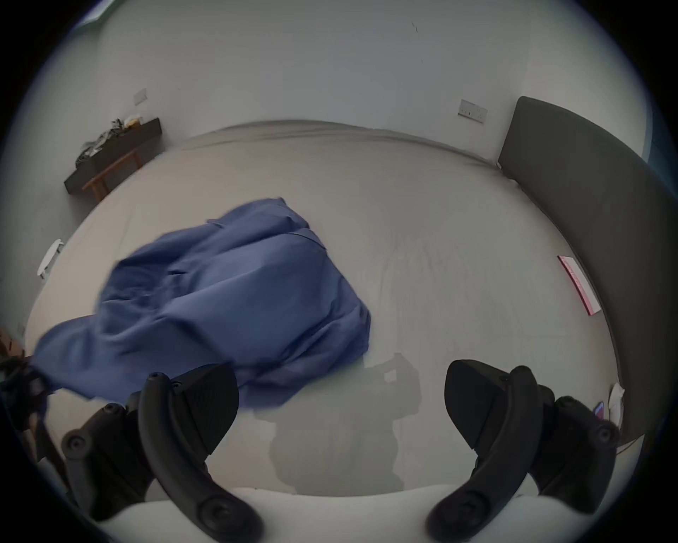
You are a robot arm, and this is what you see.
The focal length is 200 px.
How far does the camera sit from the point at x=272, y=290? (Unit: cm)
16.3

How far into the scene is the point at x=394, y=428, counting from the camera? (Unit: cm)
14.6

Where along the depth axis is the point at x=371, y=164, counting from the camera? (Unit: cm)
51.2

Camera distance of the point at x=493, y=314? (Unit: cm)
23.1

How far does the point at x=197, y=173 lie from the point of view of this shot? (Unit: cm)
46.9

I need to know: is the point at x=291, y=158 over 90 cm from the camera? True or false?
False

If I drew a straight line from the point at x=197, y=173 to the point at x=272, y=290, how long would it be? (Unit: cm)
57.9

